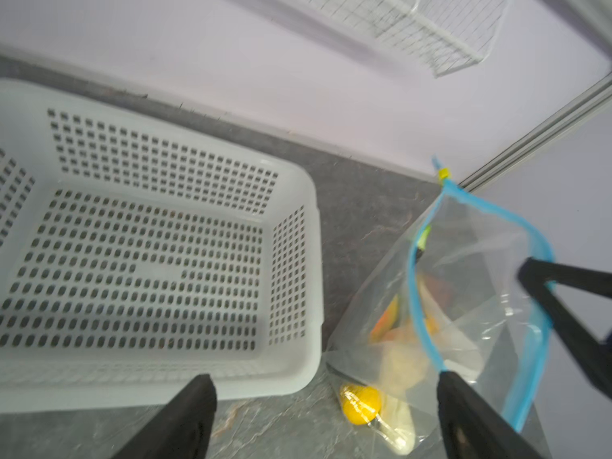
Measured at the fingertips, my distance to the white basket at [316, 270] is nine inches.
